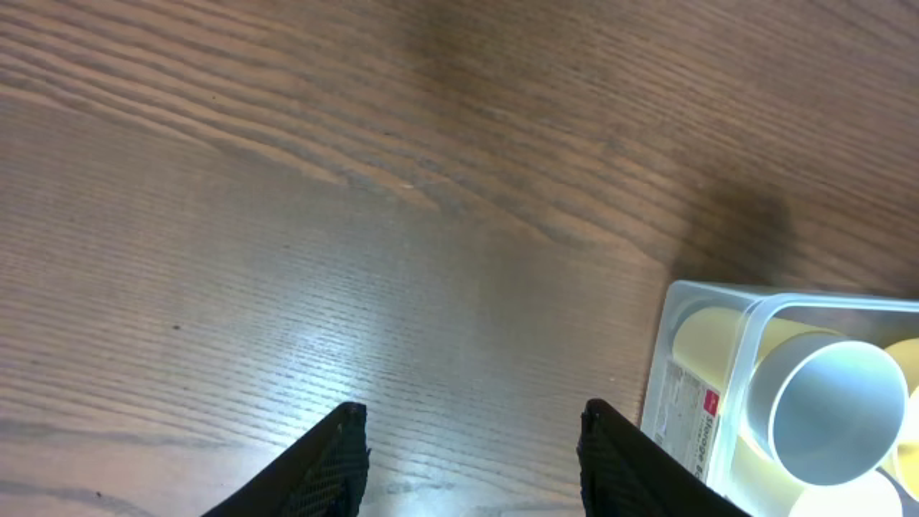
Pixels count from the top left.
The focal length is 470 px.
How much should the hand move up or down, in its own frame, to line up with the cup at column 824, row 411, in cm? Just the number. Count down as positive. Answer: 10.6
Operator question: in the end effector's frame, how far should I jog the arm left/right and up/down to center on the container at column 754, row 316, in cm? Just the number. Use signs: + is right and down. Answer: [14.3, 5.3]
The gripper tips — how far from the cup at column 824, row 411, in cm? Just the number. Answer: 24.5
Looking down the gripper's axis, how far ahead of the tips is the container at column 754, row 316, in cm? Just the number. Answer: 12.1
